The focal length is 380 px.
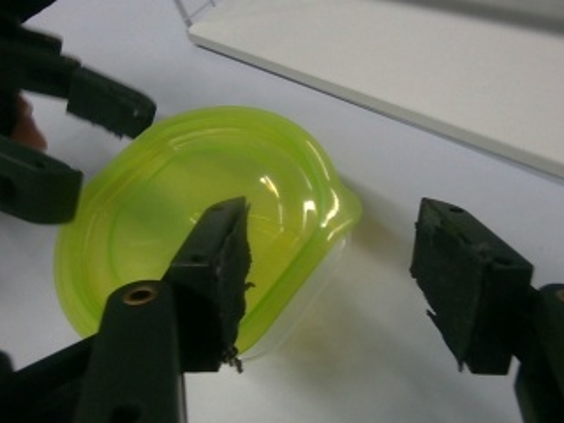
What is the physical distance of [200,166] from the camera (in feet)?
0.529

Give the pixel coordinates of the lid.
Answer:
(203, 207)

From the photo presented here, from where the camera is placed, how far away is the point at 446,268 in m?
0.086

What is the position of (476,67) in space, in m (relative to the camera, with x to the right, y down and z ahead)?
(0.109, -0.080, 0.210)

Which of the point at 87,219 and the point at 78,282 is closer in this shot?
the point at 78,282

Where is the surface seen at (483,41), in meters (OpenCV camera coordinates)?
(0.118, -0.100, 0.219)

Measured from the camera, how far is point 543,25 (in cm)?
21.4

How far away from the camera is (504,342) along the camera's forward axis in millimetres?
75

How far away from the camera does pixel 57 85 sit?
179 mm

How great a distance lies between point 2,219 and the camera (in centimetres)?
25.4

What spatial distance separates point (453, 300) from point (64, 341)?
0.622ft

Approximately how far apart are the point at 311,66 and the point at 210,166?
0.123 meters

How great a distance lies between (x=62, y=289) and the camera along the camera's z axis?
0.126m

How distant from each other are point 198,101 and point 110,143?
0.068m

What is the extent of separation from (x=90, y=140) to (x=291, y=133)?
0.622 feet

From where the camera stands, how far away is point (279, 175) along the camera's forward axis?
146mm

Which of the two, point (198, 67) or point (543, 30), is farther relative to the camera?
point (198, 67)

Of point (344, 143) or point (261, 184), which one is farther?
point (344, 143)
